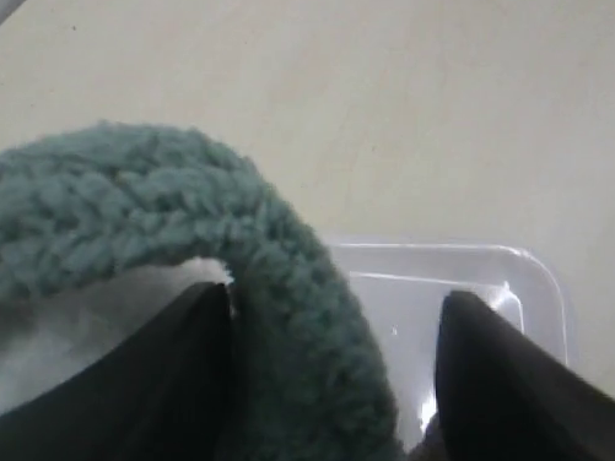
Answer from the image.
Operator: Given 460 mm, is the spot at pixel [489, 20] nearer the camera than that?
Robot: Yes.
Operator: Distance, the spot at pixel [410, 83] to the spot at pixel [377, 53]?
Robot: 33 mm.
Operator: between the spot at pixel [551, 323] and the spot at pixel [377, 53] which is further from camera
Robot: The spot at pixel [377, 53].
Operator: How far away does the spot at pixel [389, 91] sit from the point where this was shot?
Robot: 346 mm.
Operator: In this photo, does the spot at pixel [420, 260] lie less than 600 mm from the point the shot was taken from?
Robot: Yes.
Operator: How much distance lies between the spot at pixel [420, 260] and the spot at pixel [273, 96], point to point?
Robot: 143 mm.
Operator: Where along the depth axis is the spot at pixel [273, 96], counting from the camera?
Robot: 365 mm.
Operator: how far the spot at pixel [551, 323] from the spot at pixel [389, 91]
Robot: 159 mm.
